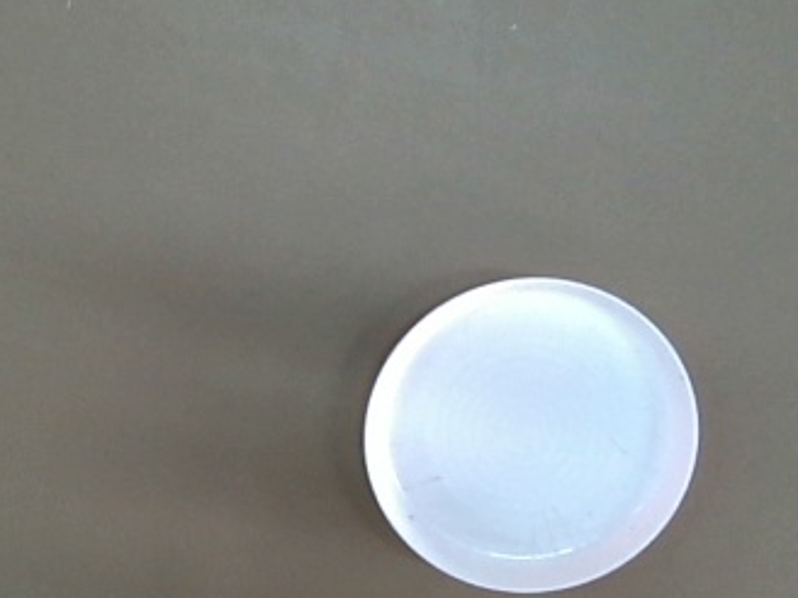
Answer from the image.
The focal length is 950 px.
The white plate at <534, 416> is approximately 18.5 centimetres in width.
